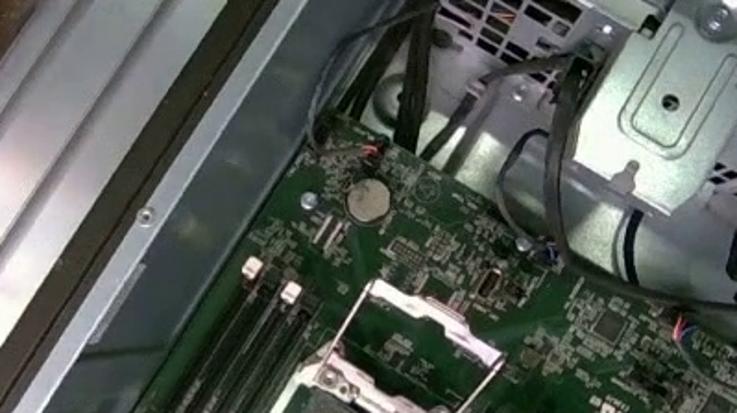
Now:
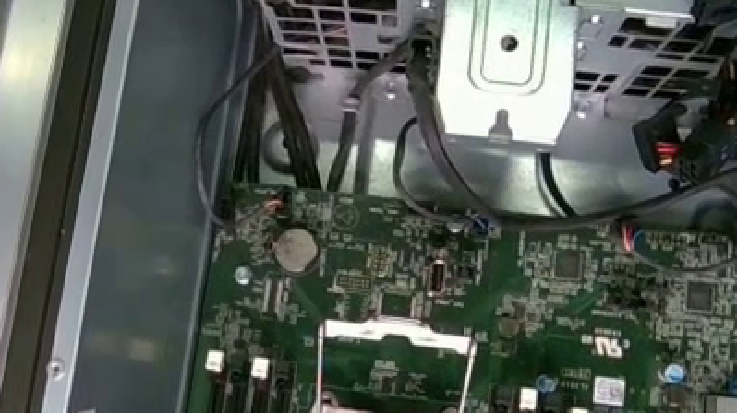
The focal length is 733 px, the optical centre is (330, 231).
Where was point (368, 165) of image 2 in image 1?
[467, 151]
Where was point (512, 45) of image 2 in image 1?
[672, 105]
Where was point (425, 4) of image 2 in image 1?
[607, 30]
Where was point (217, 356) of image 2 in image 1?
[255, 264]
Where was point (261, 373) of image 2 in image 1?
[289, 297]
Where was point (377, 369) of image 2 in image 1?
[393, 342]
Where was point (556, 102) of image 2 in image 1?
[688, 177]
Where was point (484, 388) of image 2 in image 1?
[483, 402]
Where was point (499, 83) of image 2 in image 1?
[644, 136]
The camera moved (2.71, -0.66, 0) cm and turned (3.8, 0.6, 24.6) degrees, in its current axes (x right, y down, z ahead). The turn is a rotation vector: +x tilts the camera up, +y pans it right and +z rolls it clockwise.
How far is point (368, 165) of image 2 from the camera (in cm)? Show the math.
Match in image 1: (467, 151)
Lens distortion: small
Without the rotation = (467, 151) rotated by (-3.8, -0.6, -24.6) degrees = (423, 151)
Shift in x = 423 - 368 = 55 px
Pixels from centre = 423 - 330 = 93 px
Depth = (focal length · move right - pixels from centre · move ahead) / shift = (733 · 2.71 - 93 · 0) / 55 = (1986.43 - 0) / 55 = 1986.43 / 55 = 36.1 cm
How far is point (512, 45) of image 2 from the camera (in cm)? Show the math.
Match in image 1: (672, 105)
Lens distortion: small
Without the rotation = (672, 105) rotated by (-3.8, -0.6, -24.6) degrees = (586, 27)
Shift in x = 586 - 512 = 74 px
Pixels from centre = 586 - 330 = 256 px
Depth = (focal length · move right - pixels from centre · move ahead) / shift = (733 · 2.71 - 256 · 0) / 74 = (1986.43 - 0) / 74 = 1986.43 / 74 = 26.8 cm
